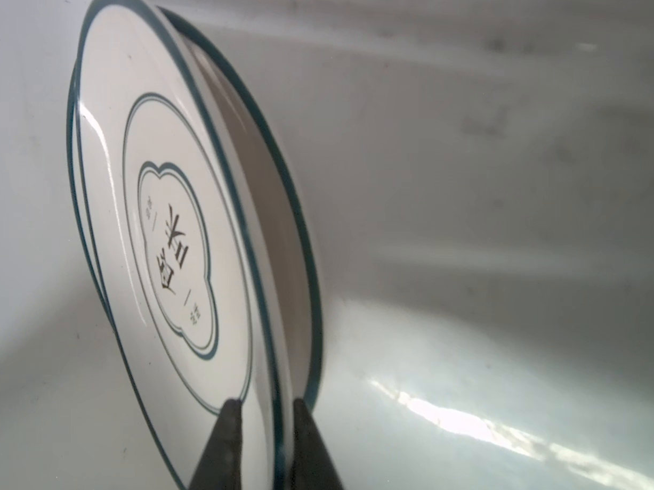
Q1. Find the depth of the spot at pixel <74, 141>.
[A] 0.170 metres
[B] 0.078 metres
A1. A

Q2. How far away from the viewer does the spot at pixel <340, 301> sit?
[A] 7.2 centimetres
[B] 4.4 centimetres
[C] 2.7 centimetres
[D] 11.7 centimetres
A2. D

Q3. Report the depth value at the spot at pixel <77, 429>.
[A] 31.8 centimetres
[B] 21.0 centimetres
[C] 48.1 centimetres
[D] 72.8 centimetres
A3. B

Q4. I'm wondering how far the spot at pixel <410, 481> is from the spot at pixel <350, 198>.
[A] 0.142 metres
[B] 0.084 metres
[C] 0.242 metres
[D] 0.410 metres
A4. B

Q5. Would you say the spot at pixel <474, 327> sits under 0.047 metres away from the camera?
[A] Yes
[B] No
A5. B

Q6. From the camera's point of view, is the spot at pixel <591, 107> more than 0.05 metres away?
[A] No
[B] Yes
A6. B

